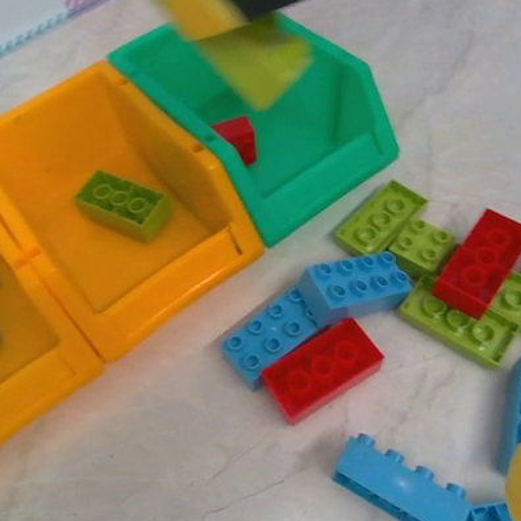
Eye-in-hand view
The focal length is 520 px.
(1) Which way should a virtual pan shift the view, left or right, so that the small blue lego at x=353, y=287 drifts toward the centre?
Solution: right
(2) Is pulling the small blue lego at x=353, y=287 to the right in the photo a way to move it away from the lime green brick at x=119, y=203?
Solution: yes
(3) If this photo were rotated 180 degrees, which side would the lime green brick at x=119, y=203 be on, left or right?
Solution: right
